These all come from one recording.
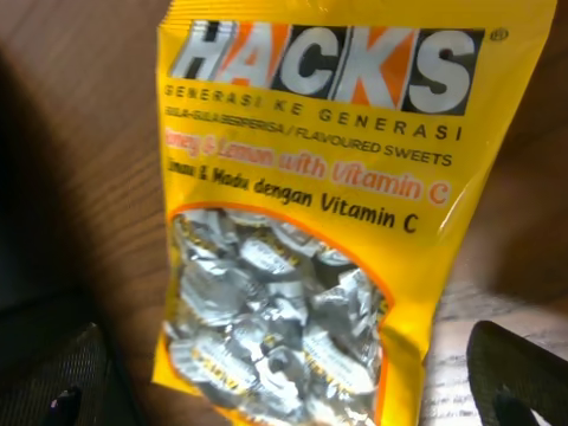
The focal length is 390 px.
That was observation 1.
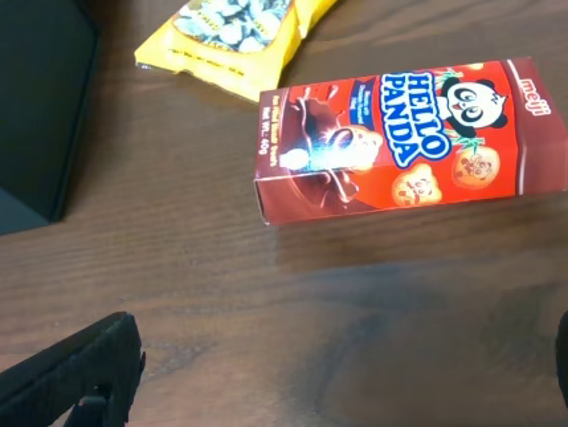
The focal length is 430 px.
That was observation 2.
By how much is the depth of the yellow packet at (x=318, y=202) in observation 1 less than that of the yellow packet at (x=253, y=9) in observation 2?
19.0 centimetres
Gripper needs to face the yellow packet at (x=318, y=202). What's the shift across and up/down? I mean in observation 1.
right: 1.0 centimetres, up: 3.2 centimetres
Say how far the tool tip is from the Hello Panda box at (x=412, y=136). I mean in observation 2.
11.8 centimetres
